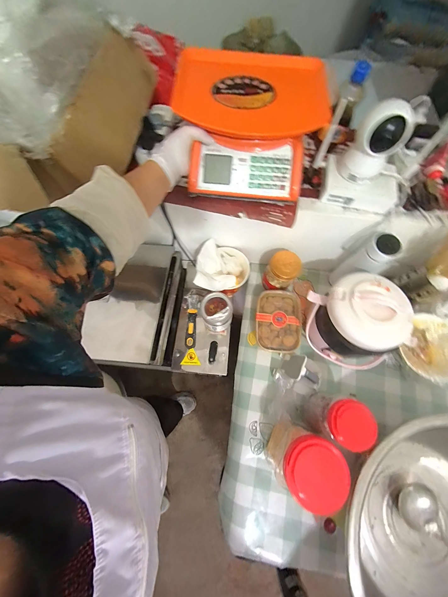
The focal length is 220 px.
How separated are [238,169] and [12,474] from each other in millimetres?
529

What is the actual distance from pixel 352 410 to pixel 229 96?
0.67m

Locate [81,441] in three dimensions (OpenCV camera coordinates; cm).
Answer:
(-12.3, 12.4, 19.1)

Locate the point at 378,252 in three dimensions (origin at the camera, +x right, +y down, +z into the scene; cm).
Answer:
(35.3, -10.5, 50.2)

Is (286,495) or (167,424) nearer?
(286,495)

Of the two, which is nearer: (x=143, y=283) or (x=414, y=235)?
(x=414, y=235)

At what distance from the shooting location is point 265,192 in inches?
18.74

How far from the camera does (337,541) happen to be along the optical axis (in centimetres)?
47.6

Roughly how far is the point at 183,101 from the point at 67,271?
1.370 ft

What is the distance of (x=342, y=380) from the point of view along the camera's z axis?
0.60 meters

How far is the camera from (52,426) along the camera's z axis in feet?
0.56

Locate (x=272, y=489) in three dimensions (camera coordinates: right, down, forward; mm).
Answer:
(111, 440, 507)

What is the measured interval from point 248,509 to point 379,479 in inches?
12.52

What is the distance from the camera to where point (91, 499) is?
178 millimetres

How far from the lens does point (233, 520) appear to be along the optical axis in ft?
1.62

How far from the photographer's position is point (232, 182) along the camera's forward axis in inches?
18.46

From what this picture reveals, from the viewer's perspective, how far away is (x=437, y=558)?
1.534 ft

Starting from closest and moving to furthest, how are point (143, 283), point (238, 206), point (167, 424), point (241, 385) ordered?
1. point (238, 206)
2. point (241, 385)
3. point (143, 283)
4. point (167, 424)

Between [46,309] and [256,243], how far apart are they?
0.56 metres

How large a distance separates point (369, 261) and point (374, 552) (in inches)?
25.77

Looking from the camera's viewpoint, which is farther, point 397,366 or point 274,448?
point 397,366

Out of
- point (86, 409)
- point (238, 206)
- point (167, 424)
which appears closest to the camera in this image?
point (86, 409)

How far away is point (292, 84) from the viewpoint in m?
0.50
